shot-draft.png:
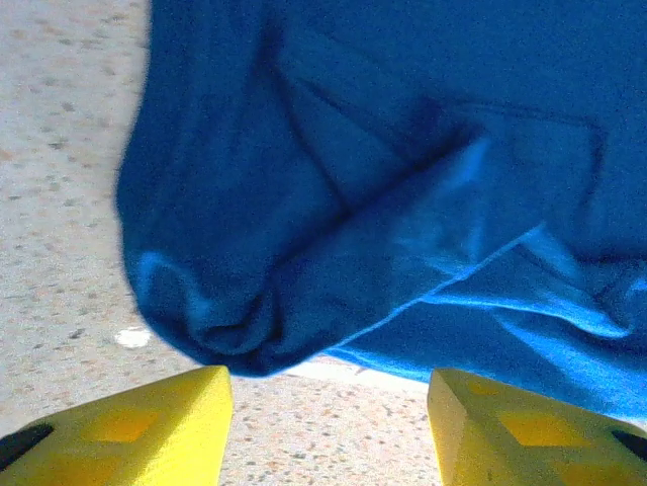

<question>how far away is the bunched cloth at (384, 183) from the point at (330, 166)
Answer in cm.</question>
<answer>2.4 cm</answer>
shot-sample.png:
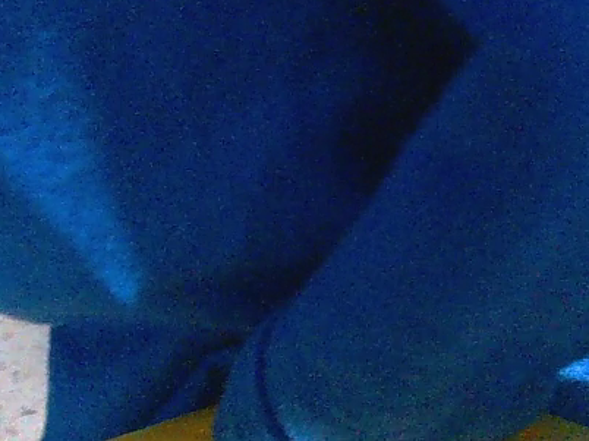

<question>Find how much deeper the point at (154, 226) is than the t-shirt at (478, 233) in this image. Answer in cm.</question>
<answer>2.8 cm</answer>
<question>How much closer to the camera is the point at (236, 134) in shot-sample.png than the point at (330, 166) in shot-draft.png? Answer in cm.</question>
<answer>8.5 cm</answer>
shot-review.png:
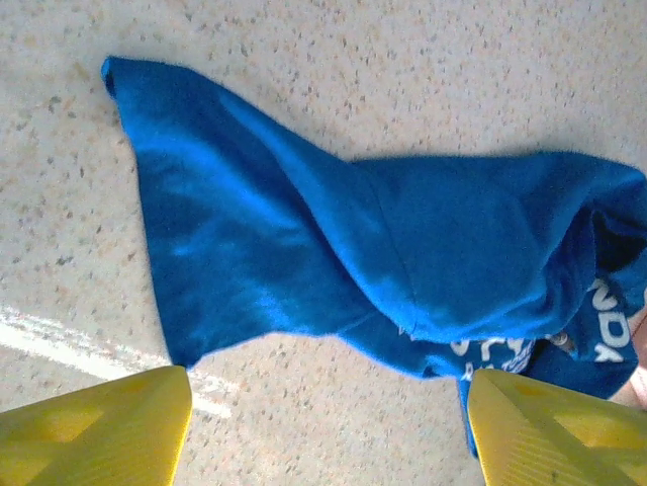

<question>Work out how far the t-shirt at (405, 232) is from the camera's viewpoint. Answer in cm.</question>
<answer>22.8 cm</answer>
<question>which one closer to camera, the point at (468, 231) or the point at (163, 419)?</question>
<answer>the point at (163, 419)</answer>
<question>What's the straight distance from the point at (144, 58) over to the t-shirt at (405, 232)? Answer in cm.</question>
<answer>15.5 cm</answer>
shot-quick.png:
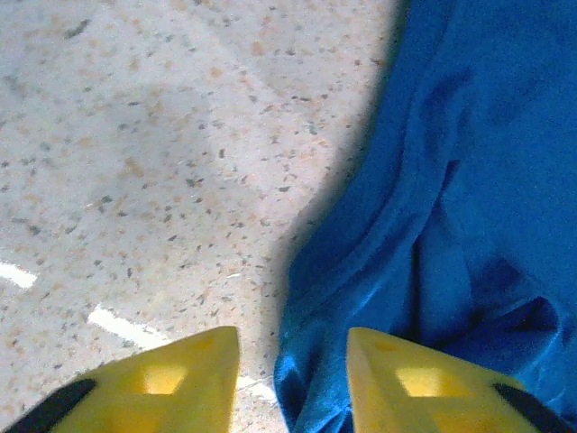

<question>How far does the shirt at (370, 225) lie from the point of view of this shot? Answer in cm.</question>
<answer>14.3 cm</answer>
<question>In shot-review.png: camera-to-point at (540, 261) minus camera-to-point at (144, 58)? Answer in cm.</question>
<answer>9.9 cm</answer>
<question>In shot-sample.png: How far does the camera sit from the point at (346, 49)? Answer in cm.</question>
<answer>7.5 cm</answer>
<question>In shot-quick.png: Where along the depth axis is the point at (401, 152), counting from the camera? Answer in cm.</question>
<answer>14.4 cm</answer>
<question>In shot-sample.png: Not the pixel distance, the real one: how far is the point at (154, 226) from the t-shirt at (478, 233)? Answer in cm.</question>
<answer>4.8 cm</answer>
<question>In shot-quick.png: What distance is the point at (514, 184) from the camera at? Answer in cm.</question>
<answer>17.3 cm</answer>
